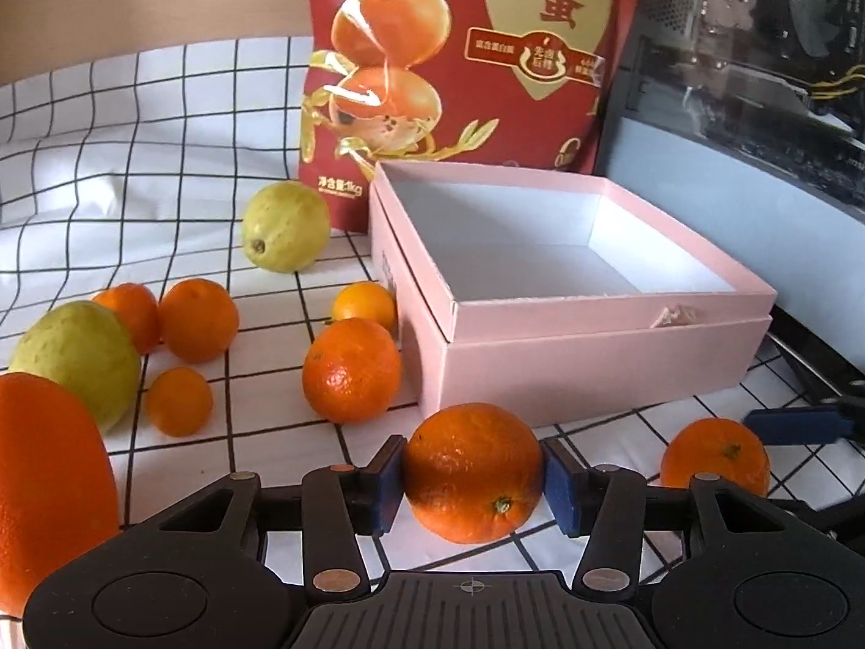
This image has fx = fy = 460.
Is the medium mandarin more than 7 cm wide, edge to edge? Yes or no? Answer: No
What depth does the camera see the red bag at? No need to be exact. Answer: From where the picture was taken, the red bag is about 29 cm away.
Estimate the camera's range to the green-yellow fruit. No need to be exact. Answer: The green-yellow fruit appears at a camera distance of 13 cm.
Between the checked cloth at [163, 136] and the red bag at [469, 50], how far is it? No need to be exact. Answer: The vector from the red bag to the checked cloth has a length of 27 cm.
